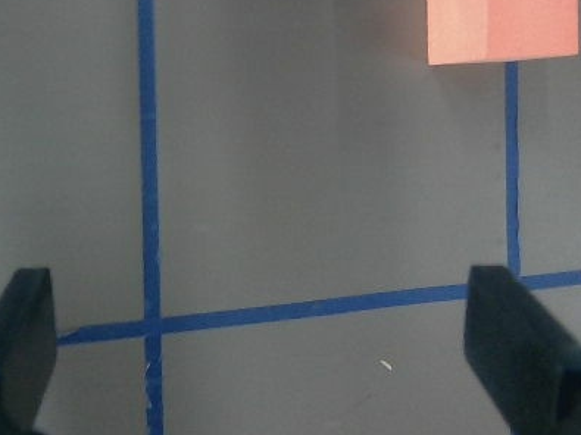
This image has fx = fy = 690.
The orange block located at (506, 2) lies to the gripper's right.
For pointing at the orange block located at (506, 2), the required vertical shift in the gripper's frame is up.
